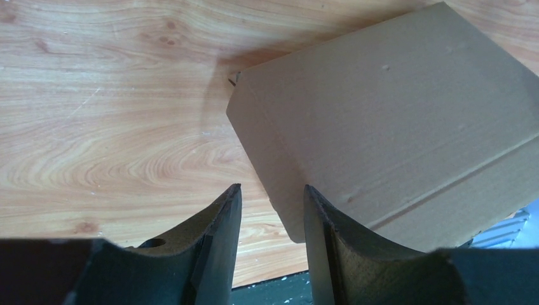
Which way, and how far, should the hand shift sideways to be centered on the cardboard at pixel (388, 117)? right by 7.6 centimetres
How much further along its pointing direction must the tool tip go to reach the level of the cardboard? 5.2 centimetres
